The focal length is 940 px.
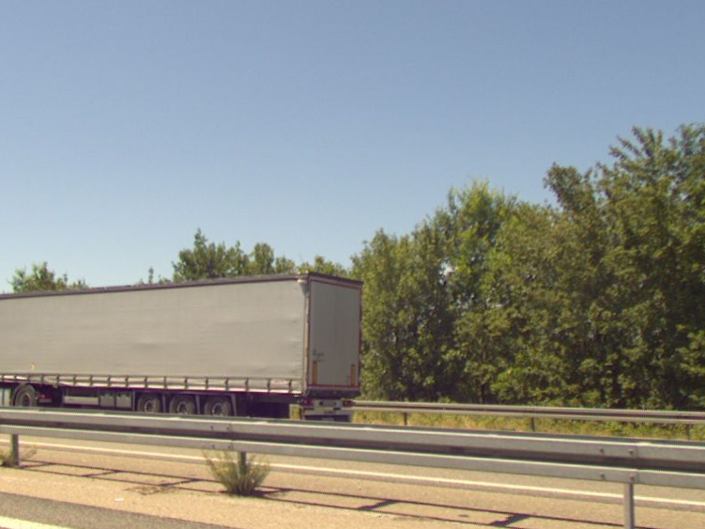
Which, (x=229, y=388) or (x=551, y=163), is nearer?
(x=229, y=388)

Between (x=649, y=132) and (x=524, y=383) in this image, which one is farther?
(x=524, y=383)

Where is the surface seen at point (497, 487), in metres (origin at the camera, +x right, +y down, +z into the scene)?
(1.58, 2.42, 10.67)

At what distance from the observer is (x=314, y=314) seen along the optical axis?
23539 mm

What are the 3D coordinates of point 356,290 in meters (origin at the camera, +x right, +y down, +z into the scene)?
(0.03, 0.64, 22.95)

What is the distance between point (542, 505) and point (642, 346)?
20.5 m

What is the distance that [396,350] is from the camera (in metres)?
23.7

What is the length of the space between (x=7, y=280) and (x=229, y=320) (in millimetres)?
29947

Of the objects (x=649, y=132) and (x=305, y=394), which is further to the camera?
(x=649, y=132)

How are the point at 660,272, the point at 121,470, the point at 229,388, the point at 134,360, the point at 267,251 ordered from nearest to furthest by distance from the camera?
the point at 121,470 < the point at 229,388 < the point at 134,360 < the point at 660,272 < the point at 267,251

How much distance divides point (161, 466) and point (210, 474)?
1127 millimetres

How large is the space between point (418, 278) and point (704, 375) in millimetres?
8824

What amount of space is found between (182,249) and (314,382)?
1815cm

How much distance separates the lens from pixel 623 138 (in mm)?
28566

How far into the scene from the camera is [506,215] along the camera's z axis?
1369 inches

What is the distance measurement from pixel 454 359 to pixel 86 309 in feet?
42.8

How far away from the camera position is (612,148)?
96.5 ft

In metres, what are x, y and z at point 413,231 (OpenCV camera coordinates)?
(2.19, -1.16, 36.80)

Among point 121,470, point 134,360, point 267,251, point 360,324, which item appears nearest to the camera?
point 121,470

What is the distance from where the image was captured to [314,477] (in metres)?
10.9

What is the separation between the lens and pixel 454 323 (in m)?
33.8

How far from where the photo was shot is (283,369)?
939 inches

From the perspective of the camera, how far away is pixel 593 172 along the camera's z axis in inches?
1228
